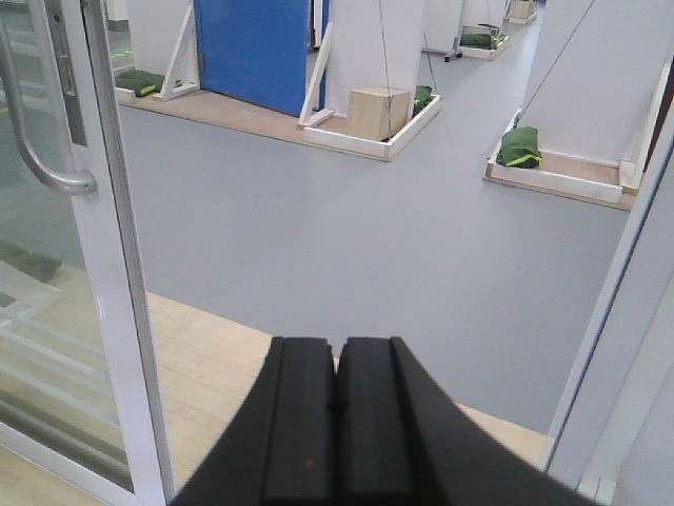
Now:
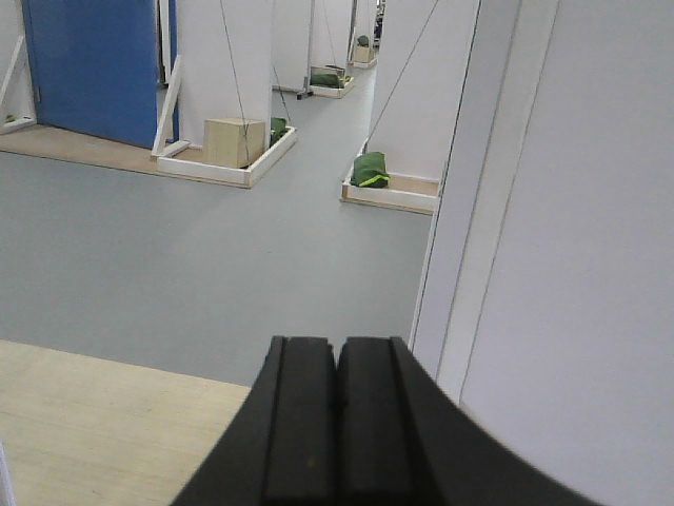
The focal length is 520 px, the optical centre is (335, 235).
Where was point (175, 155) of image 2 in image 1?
[320, 124]
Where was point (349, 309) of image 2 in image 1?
[485, 303]
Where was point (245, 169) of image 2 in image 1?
[386, 142]
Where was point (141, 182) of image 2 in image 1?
[288, 151]
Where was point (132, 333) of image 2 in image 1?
[273, 304]
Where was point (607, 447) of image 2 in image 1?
out of view
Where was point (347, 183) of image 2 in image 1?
[492, 162]
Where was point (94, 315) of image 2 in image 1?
[242, 283]
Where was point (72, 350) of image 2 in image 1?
[222, 315]
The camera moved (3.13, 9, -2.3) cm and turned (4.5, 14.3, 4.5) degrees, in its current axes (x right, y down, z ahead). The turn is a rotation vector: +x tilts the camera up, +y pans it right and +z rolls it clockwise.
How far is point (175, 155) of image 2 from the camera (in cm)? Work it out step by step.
In image 1: (320, 124)
Lens distortion: small
Corrected for the turn = (320, 124) rotated by (-4.5, -14.3, -4.5) degrees = (180, 169)
Disparity in y = 169 - 155 = 14 px
Pixels from centre = 169 - 235 = -66 px
Depth = (focal length * move down - pixels from centre * move ahead) / disparity = (520 * 9 - (-66) * (-2.3)) / 14 = (4680 - 151.8) / 14 = 4528.2 / 14 = 323.4 cm
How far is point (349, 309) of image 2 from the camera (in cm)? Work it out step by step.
In image 1: (485, 303)
Lens distortion: small
Corrected for the turn = (485, 303) rotated by (-4.5, -14.3, -4.5) degrees = (359, 335)
Disparity in y = 335 - 309 = 26 px
Pixels from centre = 335 - 235 = 100 px
Depth = (focal length * move down - pixels from centre * move ahead) / disparity = (520 * 9 - 100 * (-2.3)) / 26 = (4680 - (-230)) / 26 = 4910 / 26 = 188.8 cm
